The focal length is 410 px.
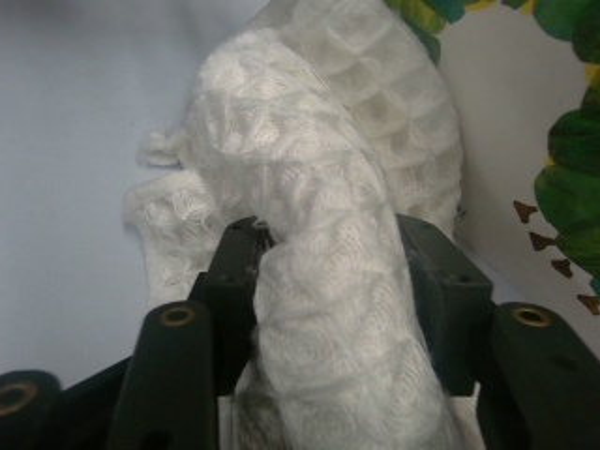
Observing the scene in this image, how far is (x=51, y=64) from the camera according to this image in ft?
0.54

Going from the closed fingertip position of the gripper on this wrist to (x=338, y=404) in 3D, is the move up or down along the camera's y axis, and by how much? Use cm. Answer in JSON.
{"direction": "down", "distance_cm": 2.3}

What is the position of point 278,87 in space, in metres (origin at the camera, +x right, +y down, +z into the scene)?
(-0.005, -0.030, 0.090)

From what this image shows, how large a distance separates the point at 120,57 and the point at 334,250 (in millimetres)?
146

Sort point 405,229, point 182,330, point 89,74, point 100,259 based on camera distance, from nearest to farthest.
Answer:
1. point 182,330
2. point 405,229
3. point 100,259
4. point 89,74

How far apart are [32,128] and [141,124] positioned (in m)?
0.04

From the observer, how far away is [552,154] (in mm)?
98

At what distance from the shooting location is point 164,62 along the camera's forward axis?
16.8cm

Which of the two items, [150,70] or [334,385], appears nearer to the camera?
[334,385]

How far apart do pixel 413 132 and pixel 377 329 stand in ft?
0.18

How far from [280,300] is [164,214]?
2.02 inches

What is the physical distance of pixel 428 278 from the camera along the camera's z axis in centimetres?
7.8

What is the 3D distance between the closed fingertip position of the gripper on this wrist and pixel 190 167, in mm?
46

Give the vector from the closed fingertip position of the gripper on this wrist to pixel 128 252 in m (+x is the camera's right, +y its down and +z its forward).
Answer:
(-0.057, 0.002, 0.006)

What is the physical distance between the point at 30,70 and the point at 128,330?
0.400ft

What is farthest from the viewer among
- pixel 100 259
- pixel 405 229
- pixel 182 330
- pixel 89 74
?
pixel 89 74

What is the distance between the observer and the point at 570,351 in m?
0.06

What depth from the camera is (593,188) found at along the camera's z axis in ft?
0.31

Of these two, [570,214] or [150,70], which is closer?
[570,214]

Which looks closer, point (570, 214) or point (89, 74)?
point (570, 214)

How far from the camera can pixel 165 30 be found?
0.582ft

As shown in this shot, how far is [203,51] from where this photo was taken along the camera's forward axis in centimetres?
17.1

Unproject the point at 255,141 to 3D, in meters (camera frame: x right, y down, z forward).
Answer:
(-0.009, -0.018, 0.086)

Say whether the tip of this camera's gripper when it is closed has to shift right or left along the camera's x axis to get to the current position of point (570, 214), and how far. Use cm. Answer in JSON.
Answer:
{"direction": "right", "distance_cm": 6.1}

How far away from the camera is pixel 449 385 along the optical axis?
7.7 cm

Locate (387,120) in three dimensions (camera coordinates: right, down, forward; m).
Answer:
(0.023, -0.027, 0.107)

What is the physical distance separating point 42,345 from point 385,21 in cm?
12.7
